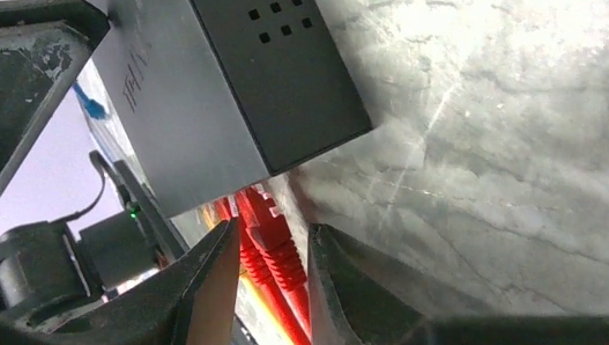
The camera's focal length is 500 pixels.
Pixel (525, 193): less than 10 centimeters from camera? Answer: yep
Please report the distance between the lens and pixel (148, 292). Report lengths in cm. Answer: The camera sees pixel (148, 292) at a depth of 8.9 centimeters.
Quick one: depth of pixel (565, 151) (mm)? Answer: Pixel (565, 151) has a depth from the camera of 68 millimeters.
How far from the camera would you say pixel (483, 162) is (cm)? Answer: Pixel (483, 162) is at a depth of 8.2 centimeters.
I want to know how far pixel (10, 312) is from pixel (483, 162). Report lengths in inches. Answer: A straight line from pixel (10, 312) to pixel (483, 162) would be 16.5 inches long.
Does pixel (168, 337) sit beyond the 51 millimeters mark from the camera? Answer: yep
